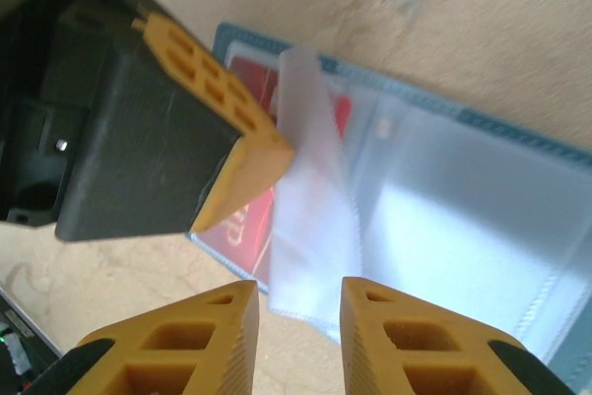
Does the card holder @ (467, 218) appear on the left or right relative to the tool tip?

Right

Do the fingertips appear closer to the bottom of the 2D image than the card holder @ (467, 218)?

Yes

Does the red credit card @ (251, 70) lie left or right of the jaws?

Left

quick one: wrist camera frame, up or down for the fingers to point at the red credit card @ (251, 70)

Up

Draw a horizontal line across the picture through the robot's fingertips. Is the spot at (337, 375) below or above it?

Below

